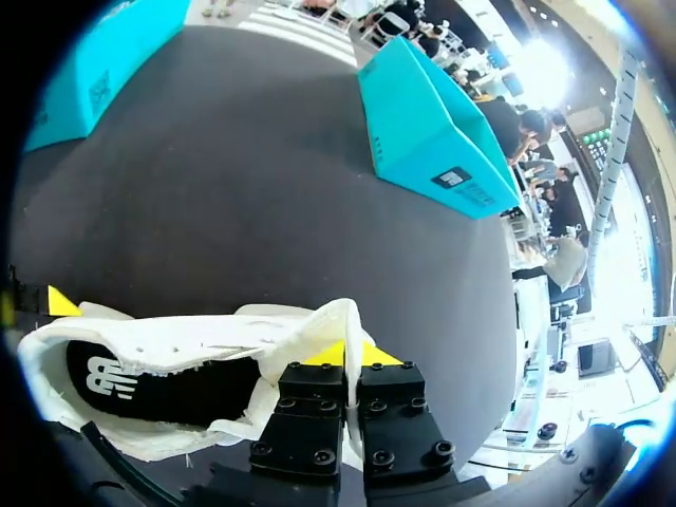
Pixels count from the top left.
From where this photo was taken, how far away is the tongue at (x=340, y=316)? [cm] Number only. 12.0
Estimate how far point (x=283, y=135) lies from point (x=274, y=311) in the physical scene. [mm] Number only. 203
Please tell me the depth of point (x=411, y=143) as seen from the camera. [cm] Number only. 25.4
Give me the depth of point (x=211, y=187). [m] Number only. 0.174
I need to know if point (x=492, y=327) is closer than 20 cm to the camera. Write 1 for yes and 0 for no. 0
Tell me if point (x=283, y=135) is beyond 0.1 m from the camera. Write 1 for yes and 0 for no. 1
